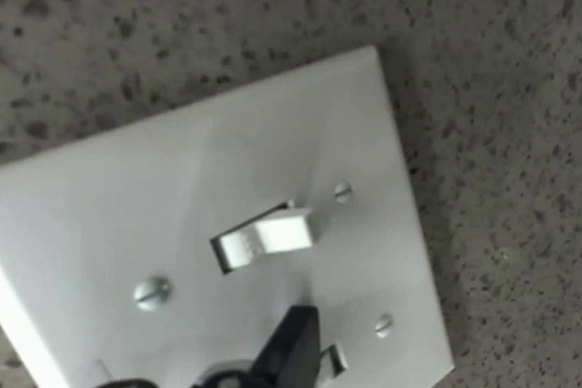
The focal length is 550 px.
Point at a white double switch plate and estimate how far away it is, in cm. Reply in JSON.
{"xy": [95, 217], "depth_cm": 11.6}
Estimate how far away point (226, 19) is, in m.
0.132
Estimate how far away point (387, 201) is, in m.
0.169
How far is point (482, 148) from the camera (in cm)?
20.0
